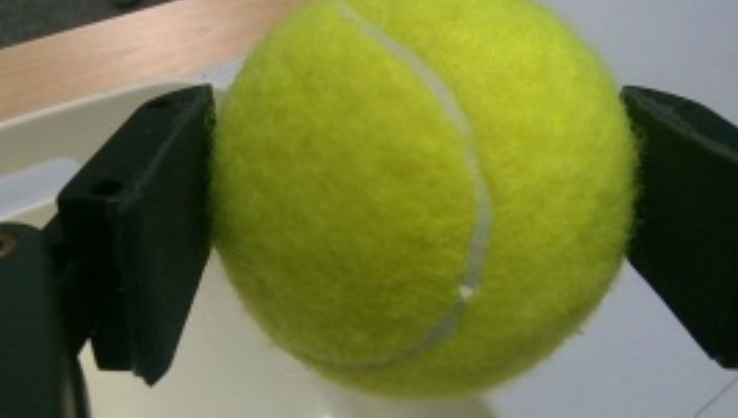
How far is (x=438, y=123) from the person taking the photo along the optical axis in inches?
2.43

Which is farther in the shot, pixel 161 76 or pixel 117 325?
pixel 161 76

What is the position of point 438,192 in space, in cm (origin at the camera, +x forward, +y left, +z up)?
(6.2, -0.7, 0.2)

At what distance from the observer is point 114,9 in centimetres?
142.4

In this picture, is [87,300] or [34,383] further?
[87,300]

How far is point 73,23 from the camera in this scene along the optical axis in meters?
1.380

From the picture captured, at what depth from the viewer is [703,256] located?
8.5 centimetres

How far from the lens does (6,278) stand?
0.069 meters

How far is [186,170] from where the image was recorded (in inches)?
3.57

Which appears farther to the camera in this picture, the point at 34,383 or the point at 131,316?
the point at 131,316

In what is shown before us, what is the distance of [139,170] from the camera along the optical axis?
0.078 metres

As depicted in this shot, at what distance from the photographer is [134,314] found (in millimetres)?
78

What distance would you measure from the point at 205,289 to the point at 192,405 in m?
0.052

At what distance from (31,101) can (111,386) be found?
0.690 feet

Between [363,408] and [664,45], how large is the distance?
13.29 inches

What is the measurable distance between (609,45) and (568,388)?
25.5 centimetres

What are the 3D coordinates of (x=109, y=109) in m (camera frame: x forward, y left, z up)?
(0.218, 0.095, 0.036)
